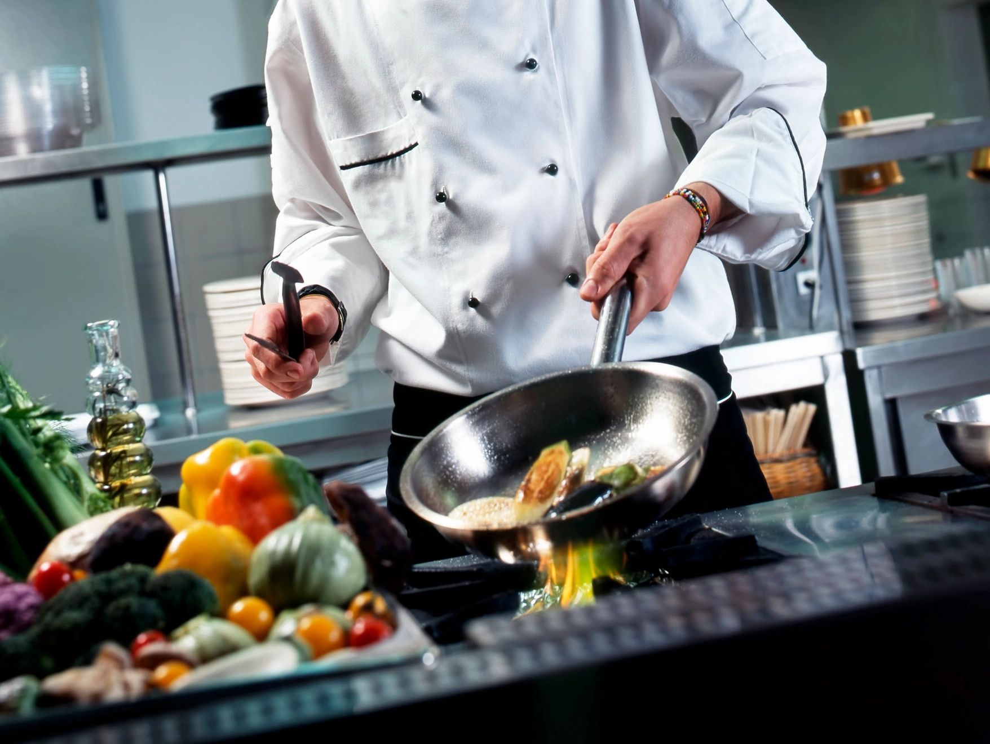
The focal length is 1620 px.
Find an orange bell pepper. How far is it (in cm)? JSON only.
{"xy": [263, 495], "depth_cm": 132.4}
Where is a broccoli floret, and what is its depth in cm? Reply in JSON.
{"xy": [97, 590], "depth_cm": 119.3}
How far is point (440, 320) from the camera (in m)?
2.007
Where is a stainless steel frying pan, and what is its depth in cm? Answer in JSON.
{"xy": [577, 419], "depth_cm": 159.0}
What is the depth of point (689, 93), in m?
2.004
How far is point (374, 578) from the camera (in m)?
1.290
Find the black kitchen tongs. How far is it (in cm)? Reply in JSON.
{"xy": [290, 315], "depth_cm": 165.3}
